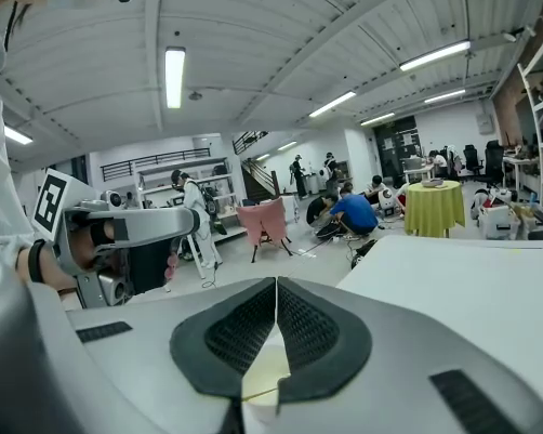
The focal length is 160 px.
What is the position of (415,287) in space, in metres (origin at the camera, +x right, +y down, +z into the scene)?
(0.347, 0.182, 0.307)

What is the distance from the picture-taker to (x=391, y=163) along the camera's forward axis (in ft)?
11.897

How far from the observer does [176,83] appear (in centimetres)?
149.7

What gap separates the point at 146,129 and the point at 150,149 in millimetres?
4173

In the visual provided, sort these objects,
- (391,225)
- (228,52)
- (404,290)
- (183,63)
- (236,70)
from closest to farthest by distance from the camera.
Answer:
(404,290)
(183,63)
(228,52)
(236,70)
(391,225)

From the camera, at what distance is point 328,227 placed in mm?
2690

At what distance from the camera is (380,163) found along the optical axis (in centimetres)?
472.6

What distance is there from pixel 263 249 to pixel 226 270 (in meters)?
0.738

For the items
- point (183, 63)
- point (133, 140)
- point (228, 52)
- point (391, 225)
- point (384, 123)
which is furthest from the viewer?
point (384, 123)

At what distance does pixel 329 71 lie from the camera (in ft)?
7.519

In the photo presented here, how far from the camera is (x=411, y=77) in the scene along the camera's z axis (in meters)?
2.203

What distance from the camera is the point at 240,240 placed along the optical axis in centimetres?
357.6

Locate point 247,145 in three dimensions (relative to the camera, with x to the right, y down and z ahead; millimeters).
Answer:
(-828, -2365, 5090)

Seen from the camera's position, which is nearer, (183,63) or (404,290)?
(404,290)

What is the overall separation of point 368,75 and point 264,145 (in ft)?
11.462

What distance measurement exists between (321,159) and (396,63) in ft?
10.724

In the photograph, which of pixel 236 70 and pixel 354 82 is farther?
pixel 354 82

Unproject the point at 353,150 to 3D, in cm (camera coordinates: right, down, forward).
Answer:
(255.4, -202.0, 448.5)

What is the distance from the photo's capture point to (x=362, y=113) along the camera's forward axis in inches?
169.81

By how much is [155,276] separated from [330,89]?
14.382 feet

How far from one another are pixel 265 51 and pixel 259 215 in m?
2.370

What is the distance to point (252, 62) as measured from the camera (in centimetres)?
184.0

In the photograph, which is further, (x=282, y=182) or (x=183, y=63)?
(x=282, y=182)
